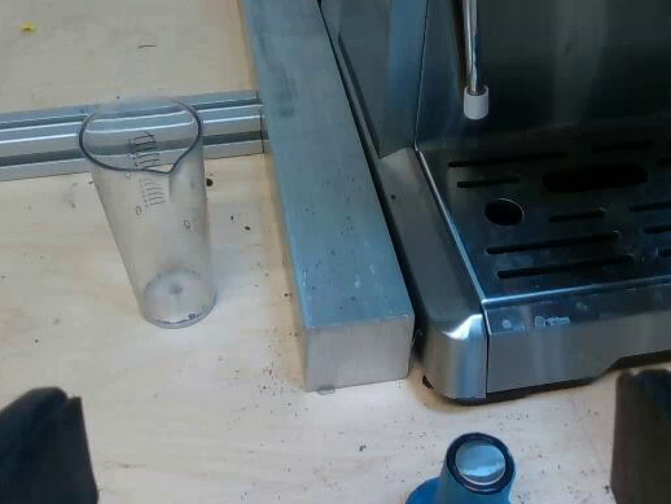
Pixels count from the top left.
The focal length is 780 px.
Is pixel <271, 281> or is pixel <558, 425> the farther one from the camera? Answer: Pixel <271, 281>.
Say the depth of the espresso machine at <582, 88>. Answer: About 41.9 cm.
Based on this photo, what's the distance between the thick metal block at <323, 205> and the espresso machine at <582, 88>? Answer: About 15.3 cm.
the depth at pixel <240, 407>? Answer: About 37.3 cm.
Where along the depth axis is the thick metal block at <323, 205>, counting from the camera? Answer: About 39.2 cm.
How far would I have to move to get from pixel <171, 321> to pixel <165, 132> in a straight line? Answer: About 9.7 cm.
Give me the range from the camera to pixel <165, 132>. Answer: About 37.8 cm.
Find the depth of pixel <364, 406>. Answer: About 37.4 cm.
